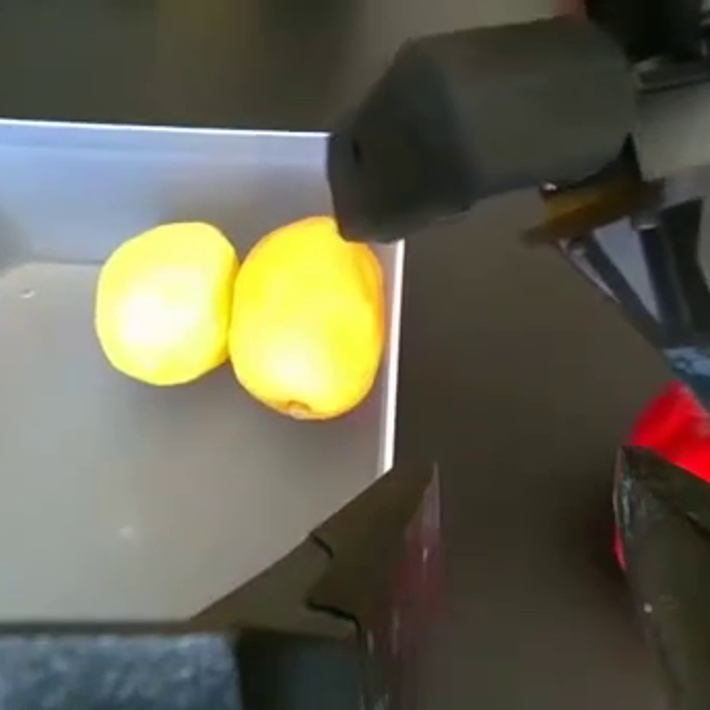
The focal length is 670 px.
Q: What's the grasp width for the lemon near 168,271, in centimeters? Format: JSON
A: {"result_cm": 4.3}
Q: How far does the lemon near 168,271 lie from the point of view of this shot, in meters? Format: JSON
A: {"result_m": 0.230}
